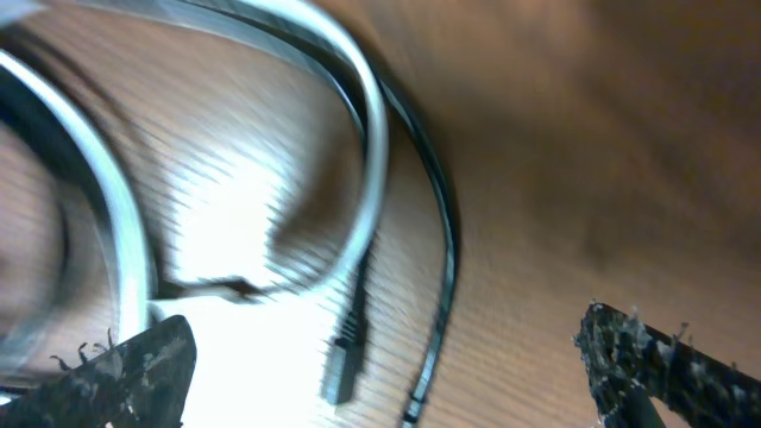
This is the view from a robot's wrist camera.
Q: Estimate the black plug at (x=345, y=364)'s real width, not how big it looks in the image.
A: 12 mm
